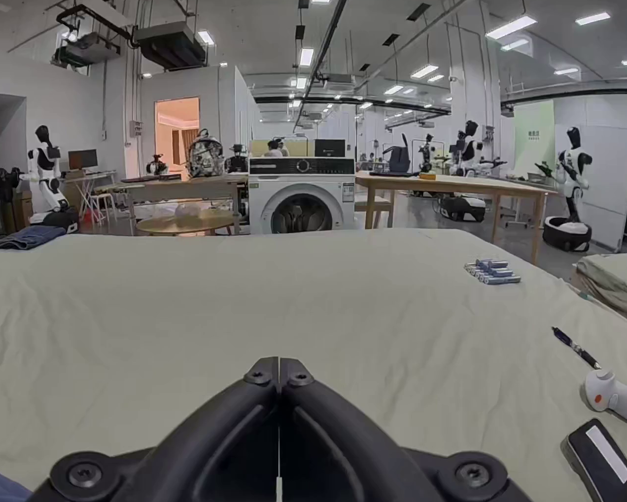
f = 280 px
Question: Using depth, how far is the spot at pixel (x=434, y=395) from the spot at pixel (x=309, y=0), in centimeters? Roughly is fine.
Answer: Around 840 cm.

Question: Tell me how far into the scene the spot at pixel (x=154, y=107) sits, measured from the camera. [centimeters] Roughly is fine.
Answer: It's 534 cm away.

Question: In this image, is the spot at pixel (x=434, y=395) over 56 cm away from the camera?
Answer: no

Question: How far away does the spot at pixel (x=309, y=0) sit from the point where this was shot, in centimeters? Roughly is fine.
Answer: The depth is 539 cm.

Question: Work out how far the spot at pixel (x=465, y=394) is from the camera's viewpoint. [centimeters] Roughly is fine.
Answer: It's 31 cm away.

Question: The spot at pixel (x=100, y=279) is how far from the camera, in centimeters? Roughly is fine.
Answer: It's about 57 cm away.

